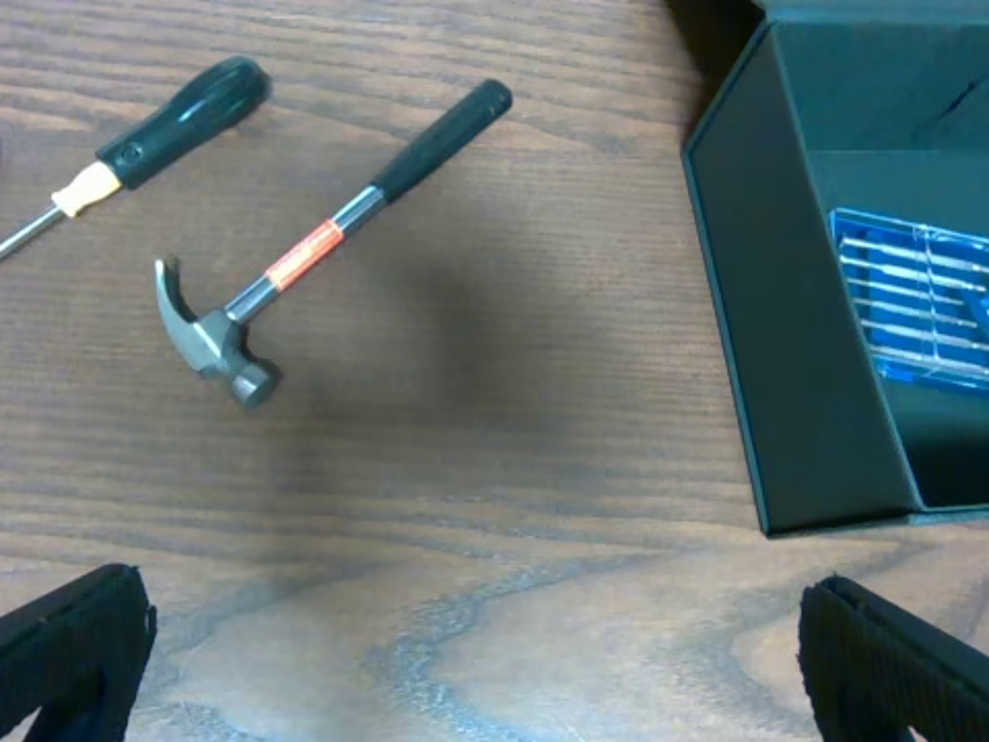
Please say if the hammer is on the left or right of the tool.
(a) left
(b) right

a

Say the depth of the hammer.
(a) 24.7 centimeters
(b) 38.1 centimeters

a

